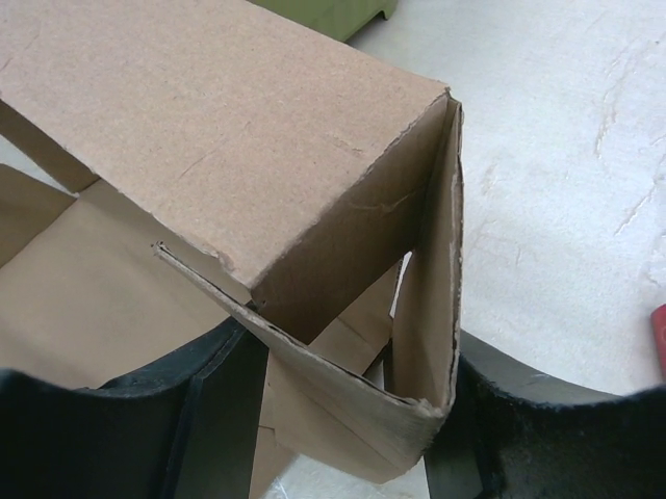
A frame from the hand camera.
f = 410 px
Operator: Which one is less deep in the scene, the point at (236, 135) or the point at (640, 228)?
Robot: the point at (236, 135)
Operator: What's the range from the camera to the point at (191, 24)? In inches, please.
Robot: 3.8 inches
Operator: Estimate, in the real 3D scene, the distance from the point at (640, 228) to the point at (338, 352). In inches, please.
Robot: 7.9 inches
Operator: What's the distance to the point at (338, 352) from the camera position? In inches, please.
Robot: 9.4 inches
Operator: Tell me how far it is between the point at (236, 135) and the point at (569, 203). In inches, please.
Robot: 9.7 inches
